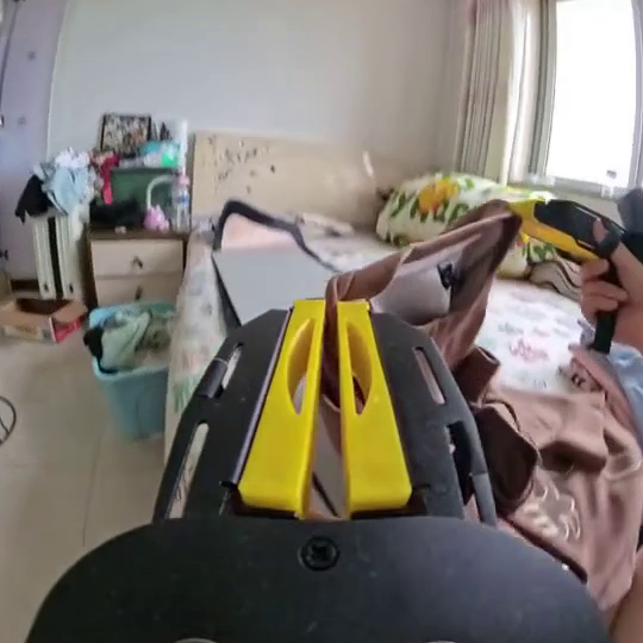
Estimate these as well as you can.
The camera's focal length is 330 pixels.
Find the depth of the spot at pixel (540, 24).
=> 142.1 cm
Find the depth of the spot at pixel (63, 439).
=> 87.8 cm
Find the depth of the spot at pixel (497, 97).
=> 168.1 cm
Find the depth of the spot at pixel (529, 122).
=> 171.6 cm
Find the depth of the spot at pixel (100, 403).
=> 107.1 cm
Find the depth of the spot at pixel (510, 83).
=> 157.6 cm
